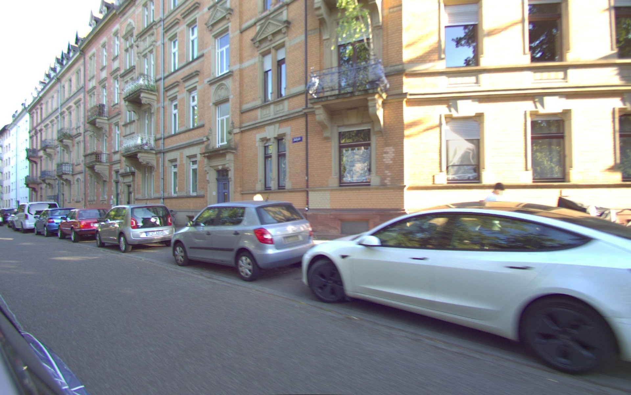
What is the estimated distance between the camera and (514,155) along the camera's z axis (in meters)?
10.2

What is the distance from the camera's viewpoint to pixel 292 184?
12.7 metres

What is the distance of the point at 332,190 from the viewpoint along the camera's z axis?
11.6 m

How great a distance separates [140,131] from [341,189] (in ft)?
56.5

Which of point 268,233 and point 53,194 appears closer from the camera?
point 268,233

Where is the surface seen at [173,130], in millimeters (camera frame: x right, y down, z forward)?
(-8429, -3920, 20126)

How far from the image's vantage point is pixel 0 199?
226 ft

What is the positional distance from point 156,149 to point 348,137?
1313 centimetres

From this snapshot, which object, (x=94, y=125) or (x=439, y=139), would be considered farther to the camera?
(x=94, y=125)

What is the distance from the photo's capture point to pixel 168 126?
20.0 m

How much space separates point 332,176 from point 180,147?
10.9 metres

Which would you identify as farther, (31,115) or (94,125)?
(31,115)

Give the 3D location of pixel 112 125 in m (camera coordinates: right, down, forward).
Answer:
(-15.88, -5.55, 26.32)

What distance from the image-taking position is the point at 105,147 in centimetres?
2782

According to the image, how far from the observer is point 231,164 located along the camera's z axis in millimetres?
15100

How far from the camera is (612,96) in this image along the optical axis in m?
9.93

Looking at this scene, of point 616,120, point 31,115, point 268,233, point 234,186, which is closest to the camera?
point 268,233

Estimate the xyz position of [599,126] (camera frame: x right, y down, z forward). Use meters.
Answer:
(8.77, -2.06, 9.94)

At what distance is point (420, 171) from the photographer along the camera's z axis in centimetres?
1052

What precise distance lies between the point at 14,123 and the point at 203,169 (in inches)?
2479

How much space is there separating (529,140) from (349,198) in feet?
19.1

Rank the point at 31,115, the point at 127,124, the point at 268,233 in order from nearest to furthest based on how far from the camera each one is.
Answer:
the point at 268,233, the point at 127,124, the point at 31,115

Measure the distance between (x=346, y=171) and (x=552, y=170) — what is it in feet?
21.8
